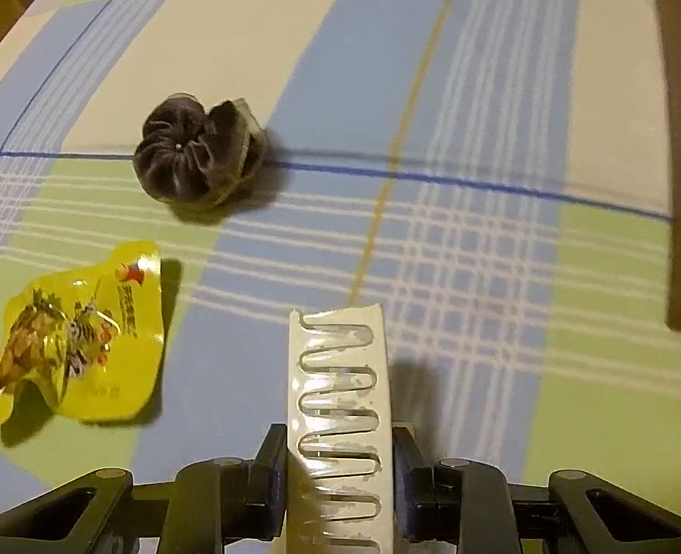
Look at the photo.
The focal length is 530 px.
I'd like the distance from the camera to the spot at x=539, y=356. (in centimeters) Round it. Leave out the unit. 18
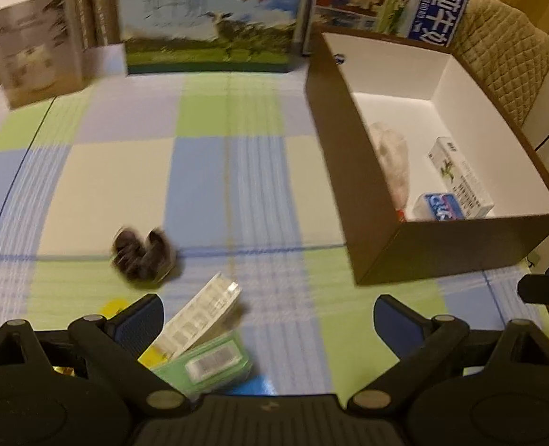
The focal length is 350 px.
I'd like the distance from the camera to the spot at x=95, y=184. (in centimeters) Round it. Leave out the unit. 38
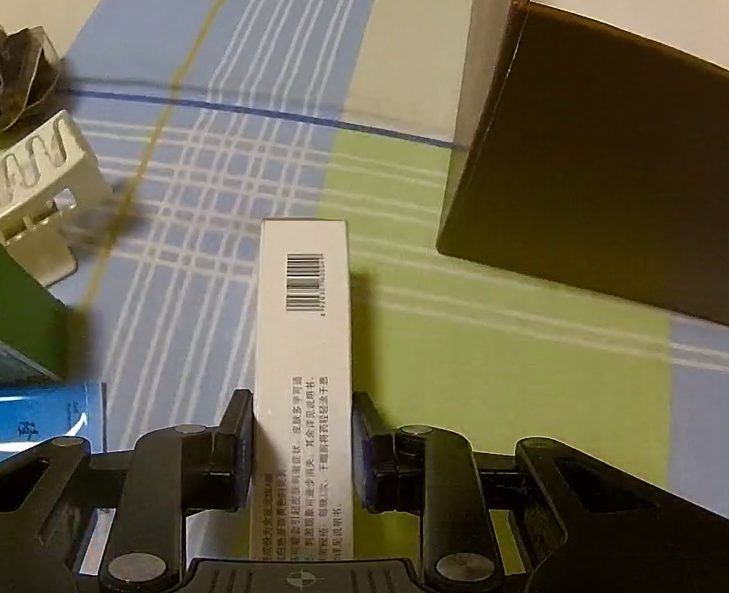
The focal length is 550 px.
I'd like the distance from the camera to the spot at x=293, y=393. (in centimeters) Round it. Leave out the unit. 13
